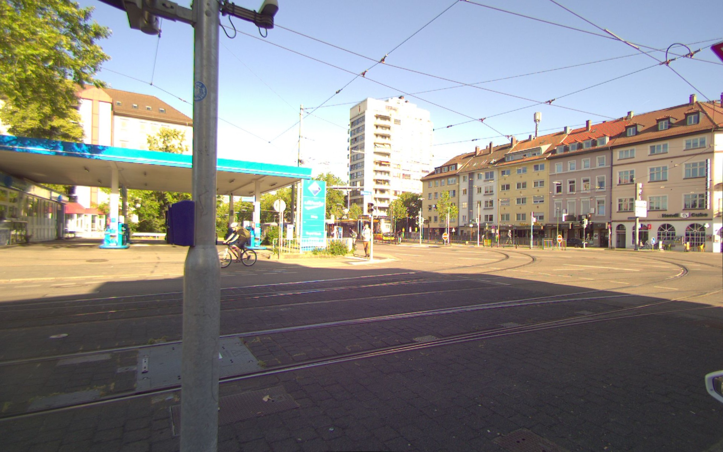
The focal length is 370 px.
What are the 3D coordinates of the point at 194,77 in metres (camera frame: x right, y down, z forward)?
(-0.73, -0.62, 1.60)

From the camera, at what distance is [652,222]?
50176 millimetres

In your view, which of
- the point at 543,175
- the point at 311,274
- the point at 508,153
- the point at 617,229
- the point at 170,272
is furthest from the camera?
the point at 508,153

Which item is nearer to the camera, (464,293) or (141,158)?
(464,293)

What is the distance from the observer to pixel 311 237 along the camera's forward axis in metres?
19.7

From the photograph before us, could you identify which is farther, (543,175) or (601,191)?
(543,175)

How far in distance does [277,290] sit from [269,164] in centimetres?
1614

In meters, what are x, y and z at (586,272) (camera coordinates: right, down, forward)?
(7.55, 1.43, 12.63)

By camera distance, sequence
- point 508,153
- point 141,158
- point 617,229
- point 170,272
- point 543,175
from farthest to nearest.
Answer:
1. point 508,153
2. point 543,175
3. point 617,229
4. point 141,158
5. point 170,272

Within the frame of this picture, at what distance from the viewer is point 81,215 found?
45602 millimetres

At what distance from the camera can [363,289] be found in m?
8.36

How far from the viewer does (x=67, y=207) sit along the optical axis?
44727 millimetres

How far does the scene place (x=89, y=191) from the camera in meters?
48.1

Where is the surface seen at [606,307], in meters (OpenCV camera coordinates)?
(4.56, 1.42, 6.99)

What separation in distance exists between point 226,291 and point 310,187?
40.8 feet

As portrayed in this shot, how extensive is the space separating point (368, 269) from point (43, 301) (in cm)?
859

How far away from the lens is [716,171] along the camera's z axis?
44702 mm

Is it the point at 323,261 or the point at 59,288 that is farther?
the point at 323,261

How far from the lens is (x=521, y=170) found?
222 ft

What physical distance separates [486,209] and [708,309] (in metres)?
70.5

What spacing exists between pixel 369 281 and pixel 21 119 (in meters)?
51.6

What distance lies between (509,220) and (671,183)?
2546 centimetres

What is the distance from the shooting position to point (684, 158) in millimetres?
47230
